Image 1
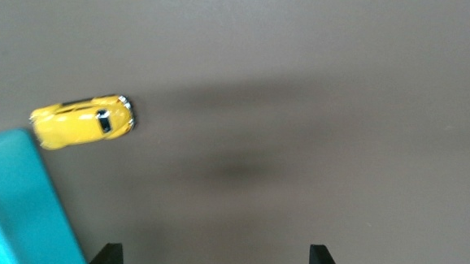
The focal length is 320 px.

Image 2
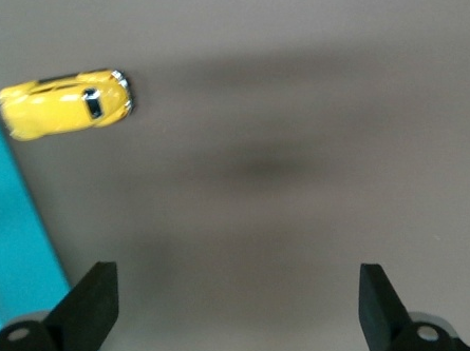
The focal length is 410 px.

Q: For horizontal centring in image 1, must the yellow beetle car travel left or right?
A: right
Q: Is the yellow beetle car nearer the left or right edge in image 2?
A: left
